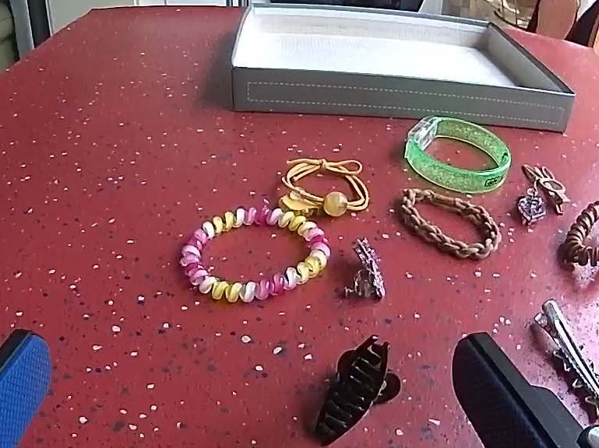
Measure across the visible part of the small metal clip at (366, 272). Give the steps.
Physical size ≈ 2.4 cm
Opposite edges: (364, 296), (369, 245)
Size in pixels = √((369 - 364)² + (296 - 245)²) = 51 px
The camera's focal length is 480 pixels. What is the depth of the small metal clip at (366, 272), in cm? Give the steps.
Distance from the camera = focal length · physical size / size in pixels = 480 · 2.4 / 51 = 22.6 cm
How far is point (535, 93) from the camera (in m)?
0.332
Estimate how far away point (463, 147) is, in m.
0.325
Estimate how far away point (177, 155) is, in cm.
31.6
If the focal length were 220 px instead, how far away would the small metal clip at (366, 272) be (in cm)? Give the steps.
Distance from the camera = focal length · physical size / size in pixels = 220 · 2.4 / 51 = 10.4 cm
